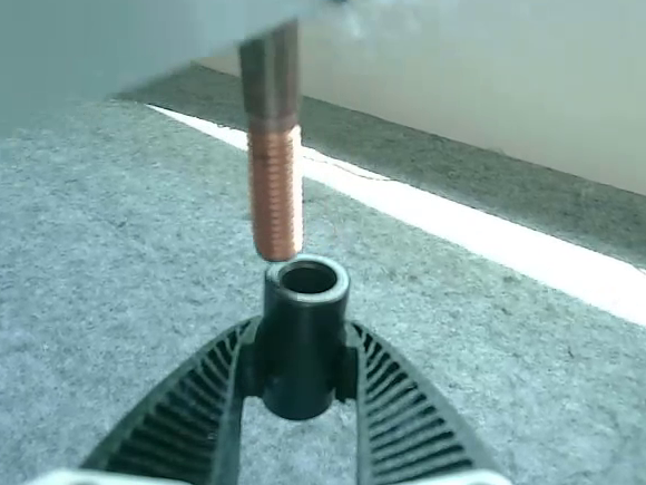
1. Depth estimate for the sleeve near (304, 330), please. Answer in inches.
4.3 inches
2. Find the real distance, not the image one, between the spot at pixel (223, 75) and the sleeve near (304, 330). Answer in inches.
24.2 inches
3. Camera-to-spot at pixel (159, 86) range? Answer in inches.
24.5 inches
